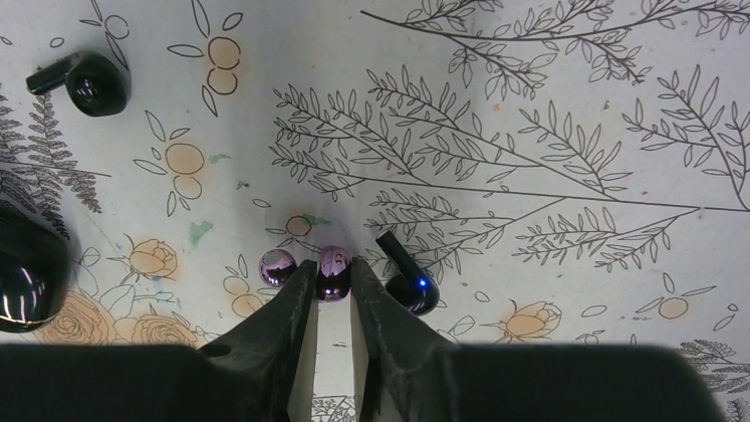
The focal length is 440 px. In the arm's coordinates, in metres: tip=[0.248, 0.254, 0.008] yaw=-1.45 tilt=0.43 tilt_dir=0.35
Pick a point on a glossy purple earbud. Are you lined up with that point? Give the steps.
Glossy purple earbud: pixel (333, 270)
Spot straight below the gripper: (335, 263)
Offset right in the image ≈ 0.001 m
Offset up in the image ≈ 0.005 m
Image right, in the arm's axes = (cos(yaw), sin(yaw)) = (cos(-1.45), sin(-1.45)) = (0.121, -0.993)
Image up, in the arm's axes = (-sin(yaw), cos(yaw)) = (0.993, 0.121)
Move = offset right * image right + offset up * image up = 0.001 * (0.121, -0.993) + 0.005 * (0.993, 0.121) = (0.005, 0.000) m
Goal = tip + move = (0.248, 0.254) + (0.005, 0.000) = (0.253, 0.254) m
Length of the move = sqrt(0.005^2 + 0.000^2) = 0.005 m
Lined up (within 0.02 m)? 0.005 < 0.02, so yes
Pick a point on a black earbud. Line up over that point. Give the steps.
Black earbud: pixel (406, 280)
Spot straight below the gripper: (335, 263)
Offset right in the image ≈ 0.024 m
Offset up in the image ≈ -0.001 m
Image right, in the arm's axes = (cos(yaw), sin(yaw)) = (cos(-1.45), sin(-1.45)) = (0.121, -0.993)
Image up, in the arm's axes = (-sin(yaw), cos(yaw)) = (0.993, 0.121)
Move = offset right * image right + offset up * image up = 0.024 * (0.121, -0.993) + (-0.001) * (0.993, 0.121) = (0.002, -0.024) m
Goal = tip + move = (0.248, 0.254) + (0.002, -0.024) = (0.250, 0.230) m
Length of the move = sqrt(0.002^2 + (-0.024)^2) = 0.024 m
Lined up before the move (within 0.02 m)? 0.024 >= 0.02, so no
